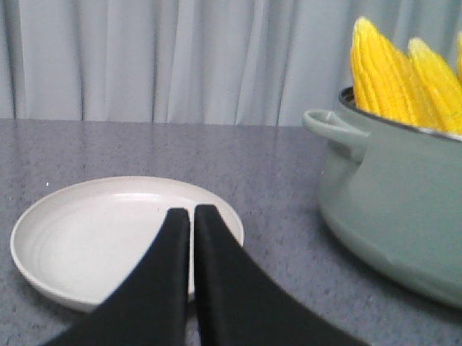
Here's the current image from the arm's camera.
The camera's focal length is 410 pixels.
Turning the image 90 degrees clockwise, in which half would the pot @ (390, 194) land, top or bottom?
bottom
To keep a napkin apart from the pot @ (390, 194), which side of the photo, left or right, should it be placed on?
left
